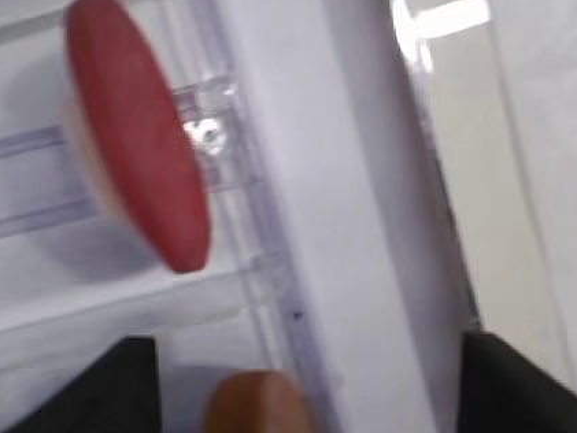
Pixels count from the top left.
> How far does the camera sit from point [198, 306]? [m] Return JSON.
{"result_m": 0.254}
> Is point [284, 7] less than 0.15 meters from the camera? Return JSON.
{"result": false}
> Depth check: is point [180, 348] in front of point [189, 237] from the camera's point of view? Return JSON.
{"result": false}
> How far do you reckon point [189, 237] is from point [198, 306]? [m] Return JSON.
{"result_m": 0.064}
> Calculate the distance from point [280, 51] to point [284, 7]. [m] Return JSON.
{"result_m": 0.015}
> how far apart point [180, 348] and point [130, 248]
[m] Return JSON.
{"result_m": 0.042}
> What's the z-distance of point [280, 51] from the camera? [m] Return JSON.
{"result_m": 0.239}
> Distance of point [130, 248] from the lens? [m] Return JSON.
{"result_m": 0.252}
